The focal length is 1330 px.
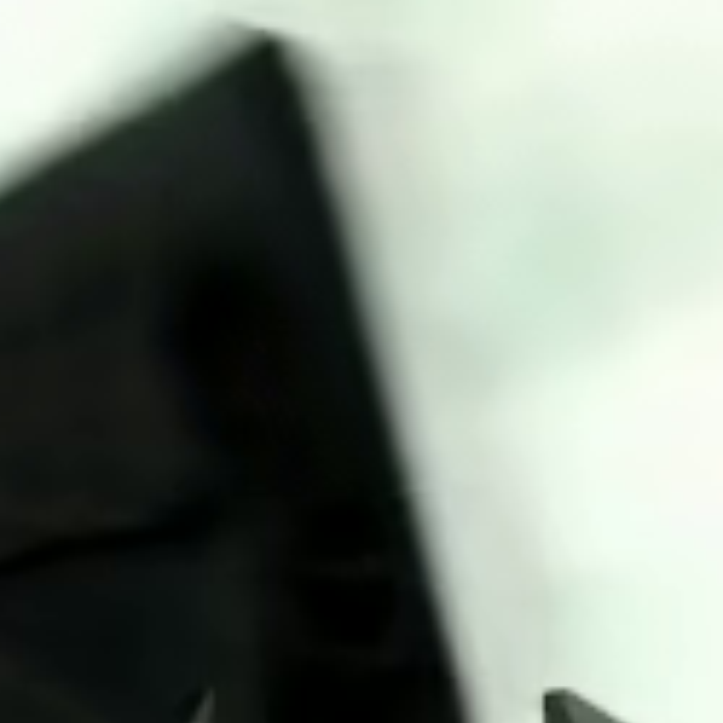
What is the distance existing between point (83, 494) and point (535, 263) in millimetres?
139

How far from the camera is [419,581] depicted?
29.4cm

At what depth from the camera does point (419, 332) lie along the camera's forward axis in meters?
0.286

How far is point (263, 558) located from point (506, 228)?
0.324 ft

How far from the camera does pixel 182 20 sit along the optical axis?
12.37 inches

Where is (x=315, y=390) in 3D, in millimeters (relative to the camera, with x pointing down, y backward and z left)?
(7, -298, 10)

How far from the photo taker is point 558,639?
275 millimetres

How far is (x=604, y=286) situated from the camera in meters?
0.256

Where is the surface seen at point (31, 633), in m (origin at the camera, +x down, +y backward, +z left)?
(0.075, -0.364, 0.092)

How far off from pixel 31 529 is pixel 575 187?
0.589 ft

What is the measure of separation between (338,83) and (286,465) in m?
0.085

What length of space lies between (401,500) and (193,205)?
8.2 cm

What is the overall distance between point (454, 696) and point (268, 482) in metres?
0.065

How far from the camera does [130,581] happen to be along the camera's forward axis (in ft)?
1.097

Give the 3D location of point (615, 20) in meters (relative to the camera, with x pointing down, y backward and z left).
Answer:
(-0.062, -0.246, -0.046)

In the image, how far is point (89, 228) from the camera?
0.323 m

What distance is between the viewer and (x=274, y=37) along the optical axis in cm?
29.8

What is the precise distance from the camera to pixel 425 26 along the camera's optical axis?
27.2cm
